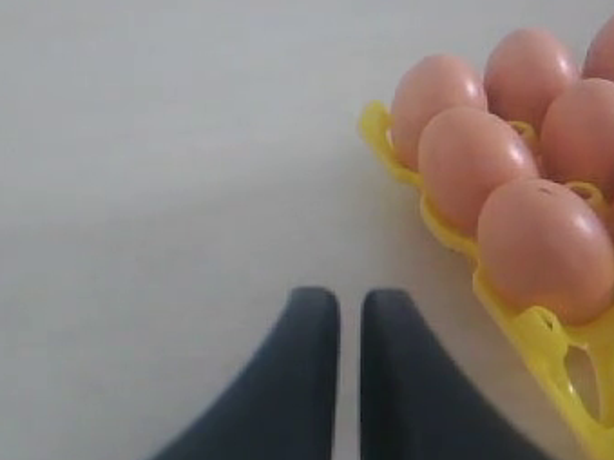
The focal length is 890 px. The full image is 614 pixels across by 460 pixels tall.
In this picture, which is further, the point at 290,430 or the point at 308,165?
the point at 308,165

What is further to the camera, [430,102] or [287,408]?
[430,102]

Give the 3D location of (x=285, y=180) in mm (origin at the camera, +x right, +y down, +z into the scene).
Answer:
(-8, -19, 339)

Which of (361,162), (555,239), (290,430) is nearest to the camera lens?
(290,430)

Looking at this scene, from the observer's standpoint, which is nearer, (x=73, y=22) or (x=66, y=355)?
(x=66, y=355)

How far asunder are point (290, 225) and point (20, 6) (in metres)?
0.240

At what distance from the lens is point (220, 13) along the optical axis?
0.447m

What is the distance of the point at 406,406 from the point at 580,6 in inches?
14.94

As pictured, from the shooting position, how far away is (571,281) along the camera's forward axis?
24.9cm

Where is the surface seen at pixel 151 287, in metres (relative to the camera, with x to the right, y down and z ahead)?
(-0.052, 0.019, 0.304)

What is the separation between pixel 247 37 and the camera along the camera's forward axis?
426 mm

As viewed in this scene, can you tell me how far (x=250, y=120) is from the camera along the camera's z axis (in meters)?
0.371

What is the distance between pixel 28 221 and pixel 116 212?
0.032 meters

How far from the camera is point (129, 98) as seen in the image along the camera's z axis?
39.3 cm

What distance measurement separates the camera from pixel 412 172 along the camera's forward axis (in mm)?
309

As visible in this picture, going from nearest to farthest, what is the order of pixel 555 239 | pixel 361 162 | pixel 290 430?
pixel 290 430 → pixel 555 239 → pixel 361 162

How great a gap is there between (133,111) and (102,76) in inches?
1.39

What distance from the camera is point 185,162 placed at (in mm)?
354

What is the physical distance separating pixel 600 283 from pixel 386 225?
0.289 feet

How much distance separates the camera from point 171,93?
1.286 ft

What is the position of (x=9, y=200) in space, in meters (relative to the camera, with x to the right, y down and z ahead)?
(-0.112, -0.012, 0.347)

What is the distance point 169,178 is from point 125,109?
5.6 cm

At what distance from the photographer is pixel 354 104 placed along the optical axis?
0.374m
